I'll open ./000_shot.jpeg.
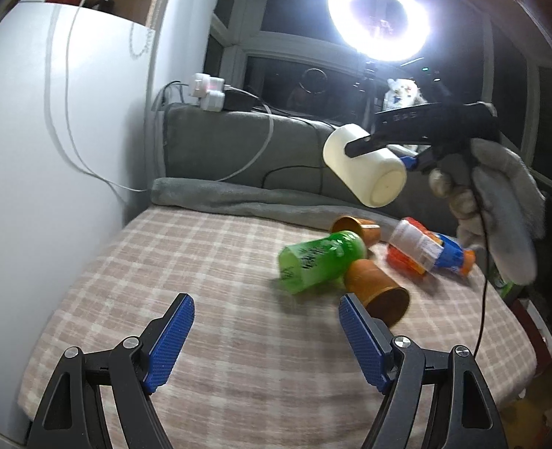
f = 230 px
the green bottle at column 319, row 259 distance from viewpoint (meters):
0.267
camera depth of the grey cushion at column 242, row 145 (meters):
0.425
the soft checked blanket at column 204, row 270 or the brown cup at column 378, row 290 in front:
brown cup
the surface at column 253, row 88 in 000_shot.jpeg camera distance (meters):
1.041
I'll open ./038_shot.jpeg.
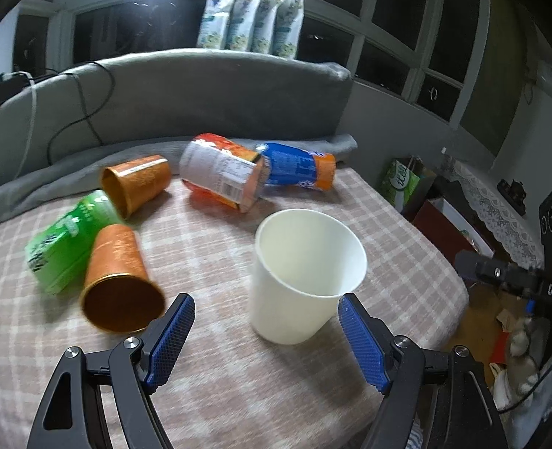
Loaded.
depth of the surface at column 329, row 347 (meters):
0.181
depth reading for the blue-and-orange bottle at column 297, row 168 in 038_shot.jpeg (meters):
0.321
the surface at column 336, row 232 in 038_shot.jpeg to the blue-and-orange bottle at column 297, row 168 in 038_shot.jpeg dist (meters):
0.184
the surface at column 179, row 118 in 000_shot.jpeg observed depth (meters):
0.397
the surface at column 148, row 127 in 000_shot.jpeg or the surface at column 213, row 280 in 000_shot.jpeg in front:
surface at column 213, row 280 in 000_shot.jpeg
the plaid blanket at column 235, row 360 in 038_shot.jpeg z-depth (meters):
0.159
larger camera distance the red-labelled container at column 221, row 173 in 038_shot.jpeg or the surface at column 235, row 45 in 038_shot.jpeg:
surface at column 235, row 45 in 038_shot.jpeg
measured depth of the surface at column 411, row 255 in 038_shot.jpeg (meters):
0.296
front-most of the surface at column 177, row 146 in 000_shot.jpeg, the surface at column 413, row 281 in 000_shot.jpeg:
surface at column 413, row 281 in 000_shot.jpeg
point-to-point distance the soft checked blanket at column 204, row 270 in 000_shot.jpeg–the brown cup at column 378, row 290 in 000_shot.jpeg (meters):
0.215
